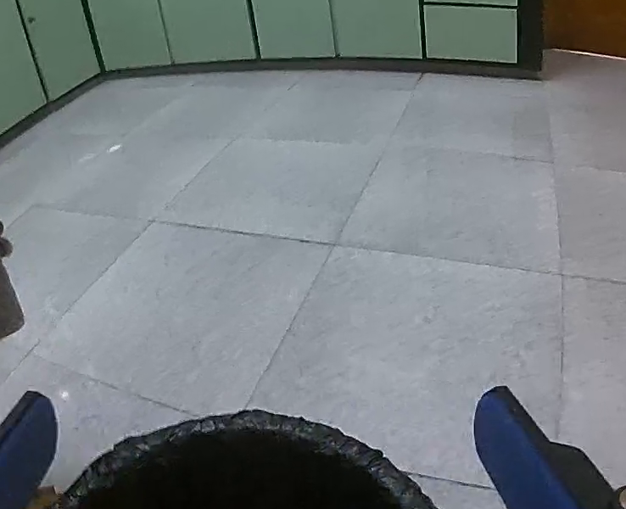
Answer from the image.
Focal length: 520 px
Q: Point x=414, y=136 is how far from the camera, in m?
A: 1.51
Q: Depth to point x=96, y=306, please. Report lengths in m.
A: 1.04
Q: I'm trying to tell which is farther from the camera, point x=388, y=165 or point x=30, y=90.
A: point x=30, y=90
